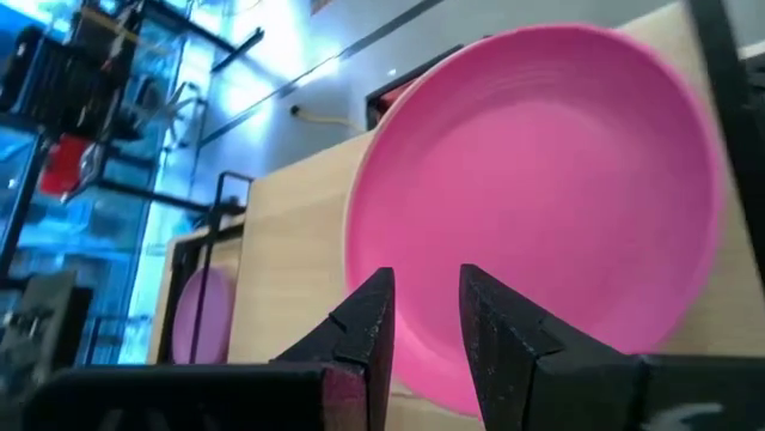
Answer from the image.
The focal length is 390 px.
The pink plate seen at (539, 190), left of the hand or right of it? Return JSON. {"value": "right"}
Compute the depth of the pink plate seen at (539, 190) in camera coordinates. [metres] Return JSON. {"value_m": 0.213}
